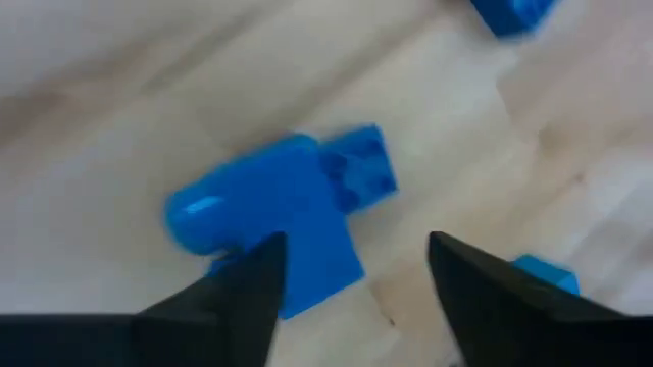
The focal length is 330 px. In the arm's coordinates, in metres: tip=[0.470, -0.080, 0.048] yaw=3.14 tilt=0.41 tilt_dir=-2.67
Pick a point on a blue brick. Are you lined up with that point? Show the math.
Blue brick: pixel (275, 208)
Spot straight below the gripper: (338, 229)
Gap right in the picture ≈ -0.023 m
Gap up in the picture ≈ 0.010 m
Picture right, in the arm's axes = (cos(yaw), sin(yaw)) = (cos(3.14), sin(3.14)) = (-1.000, 0.002)
Picture up, in the arm's axes = (-sin(yaw), cos(yaw)) = (-0.002, -1.000)
Move = gap right × picture right + gap up × picture up = -0.023 × (-1.000, 0.002) + 0.010 × (-0.002, -1.000) = (0.023, -0.010) m
New position = tip + move = (0.470, -0.080) + (0.023, -0.010) = (0.493, -0.090) m
Length of the move = √(0.023² + (-0.010)²) = 0.025 m
Lined up (within 0.02 m)? 0.025 ≥ 0.02, so no
